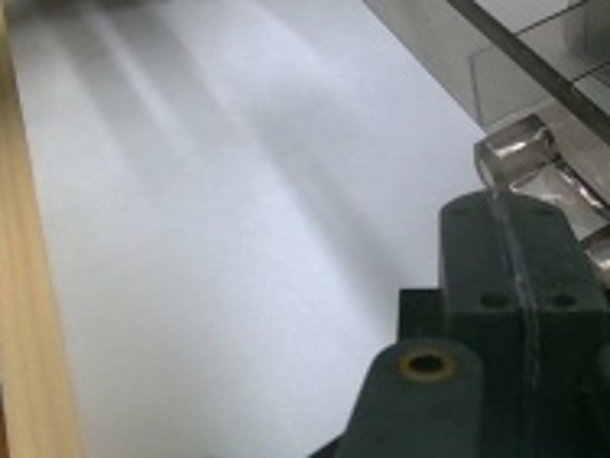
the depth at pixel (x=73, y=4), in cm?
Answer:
34.8cm
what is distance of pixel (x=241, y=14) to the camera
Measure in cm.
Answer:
31.0cm
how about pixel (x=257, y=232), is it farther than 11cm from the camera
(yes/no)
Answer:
yes
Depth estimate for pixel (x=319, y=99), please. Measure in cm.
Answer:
26.0cm
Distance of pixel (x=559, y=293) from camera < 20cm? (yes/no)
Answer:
yes
